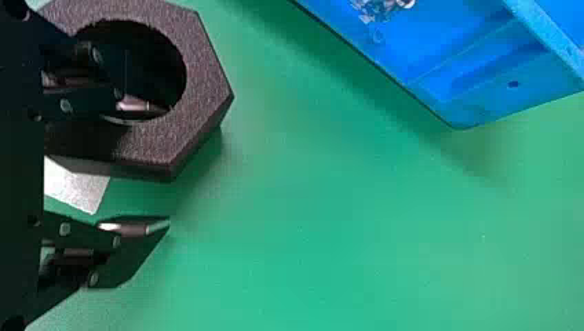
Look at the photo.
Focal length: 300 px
(1) What is the distance between the camera and the spot at pixel (347, 36)?
Options: 12.5 cm | 23.7 cm
Solution: 23.7 cm
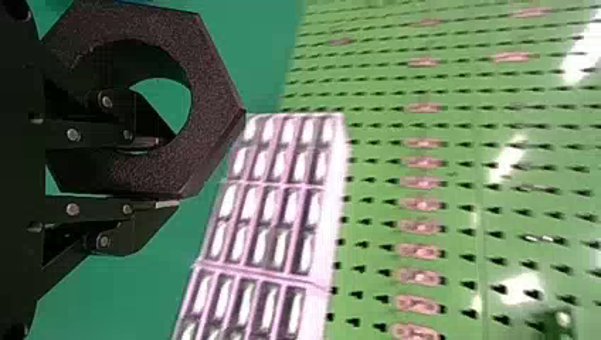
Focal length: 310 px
(2) What is the distance between the camera and the spot at pixel (206, 224)?
Options: 29.8 cm | 58.4 cm
Solution: 58.4 cm
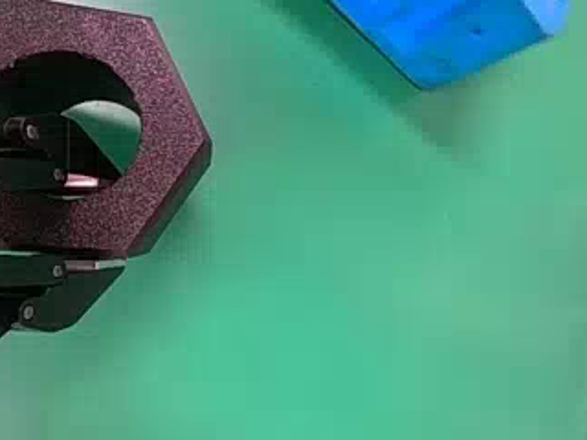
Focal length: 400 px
(3) What is the distance between the camera and the spot at pixel (336, 241)?
Options: 6.1 cm | 28.1 cm | 13.1 cm
Solution: 28.1 cm
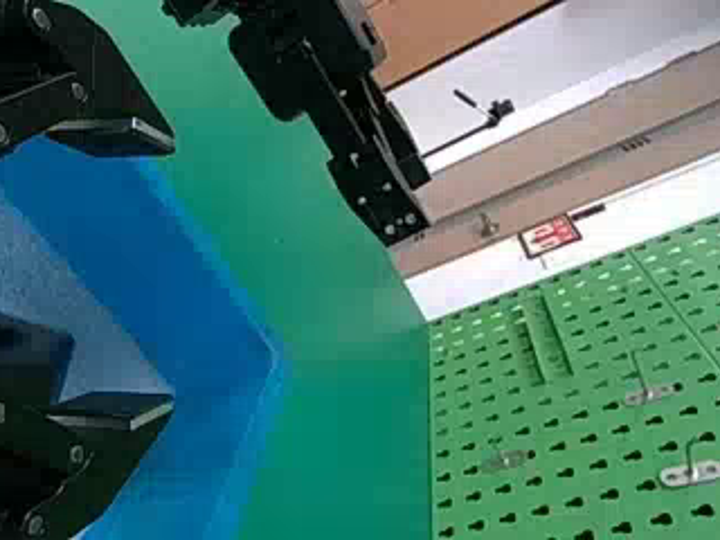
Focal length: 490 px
(4) What is the distance between the camera and the spot at pixel (592, 424)?
Options: 76.0 cm | 36.8 cm | 157.0 cm
Solution: 76.0 cm
